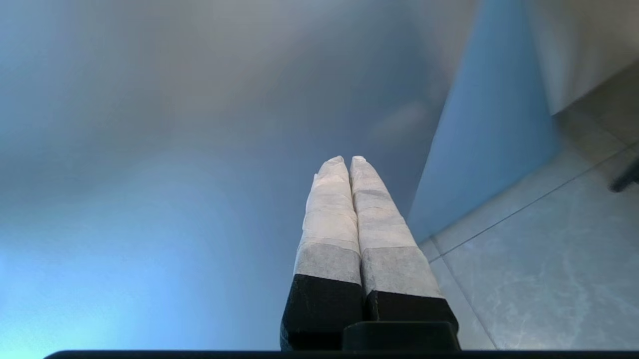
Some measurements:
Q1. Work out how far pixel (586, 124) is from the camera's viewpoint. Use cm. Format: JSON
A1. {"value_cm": 98.6}

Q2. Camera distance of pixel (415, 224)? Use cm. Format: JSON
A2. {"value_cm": 98.0}

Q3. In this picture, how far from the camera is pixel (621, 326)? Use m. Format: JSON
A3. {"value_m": 0.792}

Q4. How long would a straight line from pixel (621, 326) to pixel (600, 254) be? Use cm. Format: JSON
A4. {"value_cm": 17.7}

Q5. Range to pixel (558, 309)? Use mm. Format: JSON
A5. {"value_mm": 874}

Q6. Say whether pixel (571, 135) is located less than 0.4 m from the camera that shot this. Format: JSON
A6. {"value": false}

